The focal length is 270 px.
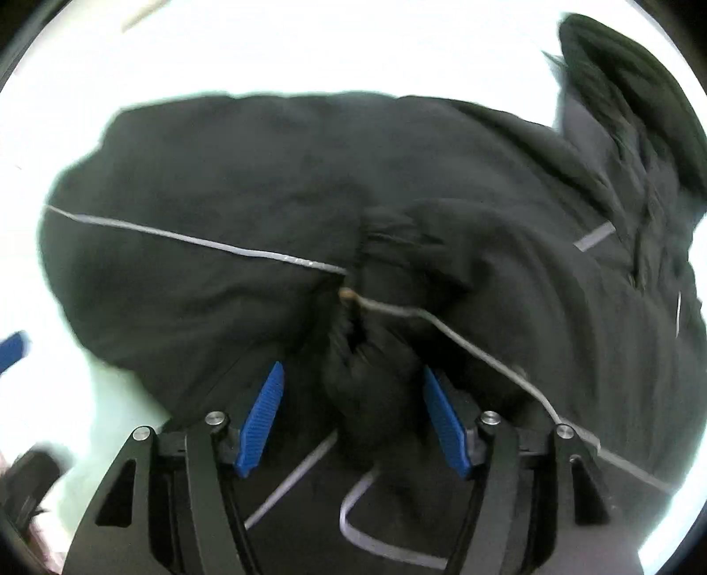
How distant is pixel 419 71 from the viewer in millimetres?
250

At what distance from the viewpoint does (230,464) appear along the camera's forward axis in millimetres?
58

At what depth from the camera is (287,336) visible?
0.12 m

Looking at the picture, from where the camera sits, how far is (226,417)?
0.233 ft

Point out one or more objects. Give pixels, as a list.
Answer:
- bunched sleeve cuff [367, 354]

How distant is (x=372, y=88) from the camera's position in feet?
0.82

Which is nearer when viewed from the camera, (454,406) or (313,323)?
(454,406)

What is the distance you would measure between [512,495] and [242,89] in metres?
0.45

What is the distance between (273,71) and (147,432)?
0.42m

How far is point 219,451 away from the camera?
6.1 cm

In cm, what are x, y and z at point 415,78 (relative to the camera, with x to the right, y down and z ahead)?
(7.8, -26.4, 24.9)

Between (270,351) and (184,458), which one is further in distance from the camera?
(270,351)

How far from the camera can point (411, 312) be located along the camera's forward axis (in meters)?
0.10

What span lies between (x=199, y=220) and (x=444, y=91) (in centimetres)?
30.1

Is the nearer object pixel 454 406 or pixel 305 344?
pixel 454 406

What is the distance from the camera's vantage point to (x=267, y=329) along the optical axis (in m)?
0.12

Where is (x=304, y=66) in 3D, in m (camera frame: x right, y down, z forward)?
(-0.062, -0.309, 0.270)

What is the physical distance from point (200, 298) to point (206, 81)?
0.43 metres
